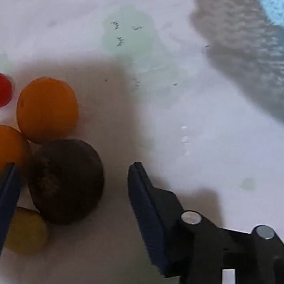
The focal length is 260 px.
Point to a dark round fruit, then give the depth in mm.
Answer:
(66, 182), 112 mm

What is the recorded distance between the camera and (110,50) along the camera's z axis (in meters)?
0.183

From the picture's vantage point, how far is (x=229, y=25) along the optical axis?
18.1 centimetres

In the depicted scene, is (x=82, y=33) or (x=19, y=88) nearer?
(x=19, y=88)

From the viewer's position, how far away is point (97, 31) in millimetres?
196

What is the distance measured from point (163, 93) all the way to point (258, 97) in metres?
0.060

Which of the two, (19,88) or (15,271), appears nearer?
(15,271)

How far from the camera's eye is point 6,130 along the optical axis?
12.6 centimetres

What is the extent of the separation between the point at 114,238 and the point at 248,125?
0.092 meters

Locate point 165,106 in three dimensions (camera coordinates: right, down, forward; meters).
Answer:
(0.014, -0.020, 0.153)

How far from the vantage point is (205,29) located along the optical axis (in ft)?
0.596

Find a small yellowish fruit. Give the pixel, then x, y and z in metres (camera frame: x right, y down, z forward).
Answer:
[28,230], at (-0.049, 0.043, 0.107)

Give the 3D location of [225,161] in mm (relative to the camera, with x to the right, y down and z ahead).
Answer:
(44, 11, 133)

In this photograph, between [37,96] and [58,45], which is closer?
[37,96]

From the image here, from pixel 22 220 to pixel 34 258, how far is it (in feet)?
0.087

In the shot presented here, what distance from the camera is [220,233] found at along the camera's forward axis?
0.258 ft

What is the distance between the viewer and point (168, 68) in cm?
16.8

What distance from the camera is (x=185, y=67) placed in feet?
0.545

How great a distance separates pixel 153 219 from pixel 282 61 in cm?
14.2
